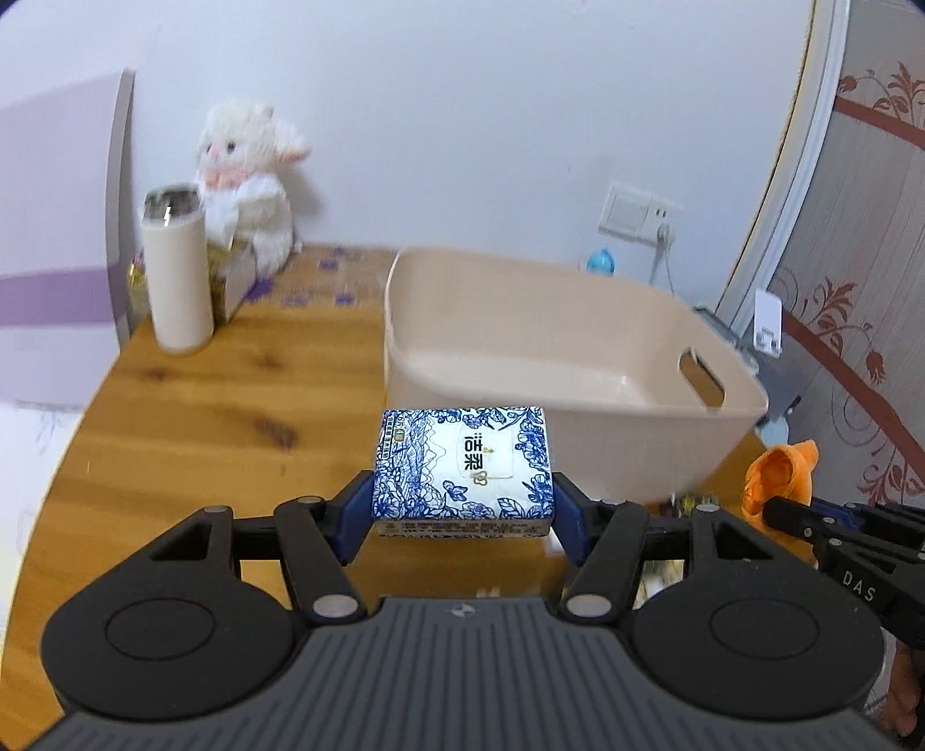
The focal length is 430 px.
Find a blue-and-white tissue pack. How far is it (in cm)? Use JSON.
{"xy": [454, 473], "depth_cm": 13.6}
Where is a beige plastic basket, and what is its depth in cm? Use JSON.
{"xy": [480, 330], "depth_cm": 42.2}
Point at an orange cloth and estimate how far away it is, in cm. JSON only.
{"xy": [781, 470], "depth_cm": 19.3}
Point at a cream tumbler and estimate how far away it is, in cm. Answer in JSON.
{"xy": [171, 212], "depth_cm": 29.0}
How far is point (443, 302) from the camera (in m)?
0.399
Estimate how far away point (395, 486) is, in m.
0.133
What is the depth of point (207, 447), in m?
0.288
